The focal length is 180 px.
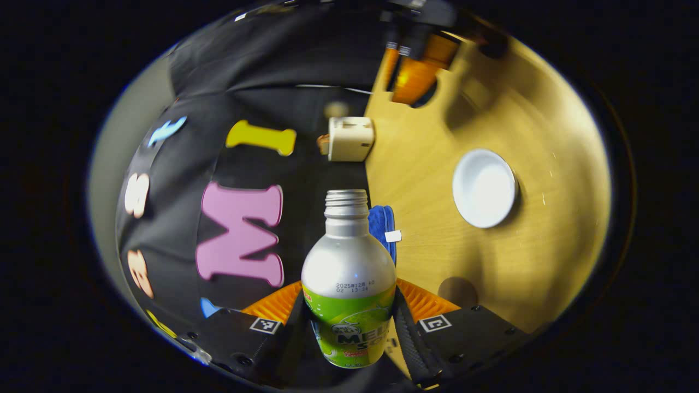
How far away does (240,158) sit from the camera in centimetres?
56.6

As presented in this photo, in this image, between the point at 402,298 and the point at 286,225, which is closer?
the point at 402,298

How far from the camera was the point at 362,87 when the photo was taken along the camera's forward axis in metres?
0.609

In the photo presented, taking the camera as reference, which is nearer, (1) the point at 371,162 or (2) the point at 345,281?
(2) the point at 345,281

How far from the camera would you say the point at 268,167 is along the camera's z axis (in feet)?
1.888

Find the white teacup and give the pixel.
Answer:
[484, 188]

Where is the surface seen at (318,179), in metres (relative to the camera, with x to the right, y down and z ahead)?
(-0.108, -0.079, 0.611)

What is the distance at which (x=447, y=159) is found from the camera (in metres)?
0.220

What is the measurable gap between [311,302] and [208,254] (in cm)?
54.4

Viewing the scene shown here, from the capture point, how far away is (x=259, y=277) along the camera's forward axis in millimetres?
411

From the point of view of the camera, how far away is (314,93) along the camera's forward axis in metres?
0.583

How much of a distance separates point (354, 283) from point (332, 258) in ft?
0.059

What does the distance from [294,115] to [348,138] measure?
26.7cm

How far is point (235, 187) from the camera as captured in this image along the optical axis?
1.699ft

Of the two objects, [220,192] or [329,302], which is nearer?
[329,302]

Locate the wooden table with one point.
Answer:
(546,262)

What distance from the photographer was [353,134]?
0.564 m

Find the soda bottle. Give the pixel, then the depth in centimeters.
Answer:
[348,284], 7.4 centimeters

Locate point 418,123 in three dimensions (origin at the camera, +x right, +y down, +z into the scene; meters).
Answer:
(0.132, -0.163, 0.283)

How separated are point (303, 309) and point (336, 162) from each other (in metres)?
0.635
